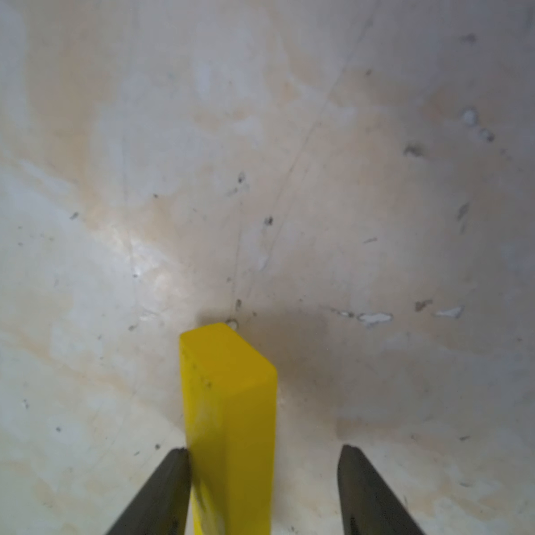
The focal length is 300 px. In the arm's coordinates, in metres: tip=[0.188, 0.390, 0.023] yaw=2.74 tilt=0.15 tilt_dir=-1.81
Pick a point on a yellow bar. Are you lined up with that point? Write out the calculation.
Yellow bar: at (224, 424)
Where the gripper would land: (269, 447)
Offset right in the picture ≈ -0.009 m
Offset up in the picture ≈ 0.029 m
Picture right, in the arm's axes = (cos(yaw), sin(yaw)) = (cos(2.74), sin(2.74)) = (-0.920, 0.391)
Picture up, in the arm's axes = (-sin(yaw), cos(yaw)) = (-0.391, -0.920)
Move = offset right · picture right + offset up · picture up = -0.009 · (-0.920, 0.391) + 0.029 · (-0.391, -0.920) = (-0.003, -0.030) m
New position = tip + move = (0.188, 0.390) + (-0.003, -0.030) = (0.185, 0.360) m
Distance to move = √((-0.003)² + (-0.030)²) = 0.030 m
Lined up (within 0.02 m)? 0.030 ≥ 0.02, so no
